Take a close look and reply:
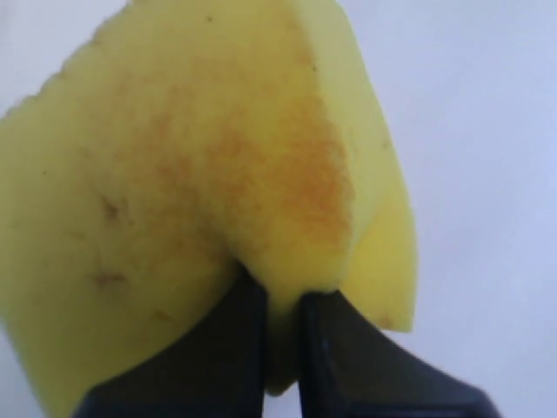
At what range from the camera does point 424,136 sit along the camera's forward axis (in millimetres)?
187

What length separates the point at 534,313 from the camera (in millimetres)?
181

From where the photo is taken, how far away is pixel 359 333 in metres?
0.078

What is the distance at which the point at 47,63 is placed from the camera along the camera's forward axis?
0.227 m

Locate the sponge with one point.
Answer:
[199,191]

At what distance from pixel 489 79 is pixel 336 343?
5.91 inches

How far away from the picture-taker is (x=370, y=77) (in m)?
0.190

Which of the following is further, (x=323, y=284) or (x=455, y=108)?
(x=455, y=108)

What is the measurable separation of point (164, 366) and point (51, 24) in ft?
0.723

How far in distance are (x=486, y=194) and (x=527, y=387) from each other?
0.084m

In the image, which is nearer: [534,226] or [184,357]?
[184,357]

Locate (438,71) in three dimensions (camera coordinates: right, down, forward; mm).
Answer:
(68, -51, 184)

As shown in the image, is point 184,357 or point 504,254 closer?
point 184,357

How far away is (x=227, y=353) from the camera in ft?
0.226

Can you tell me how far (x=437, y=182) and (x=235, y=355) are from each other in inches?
5.70

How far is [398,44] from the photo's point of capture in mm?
187

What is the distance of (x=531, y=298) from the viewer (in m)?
0.181

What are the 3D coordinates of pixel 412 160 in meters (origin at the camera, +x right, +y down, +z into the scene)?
(0.059, -0.014, 0.189)
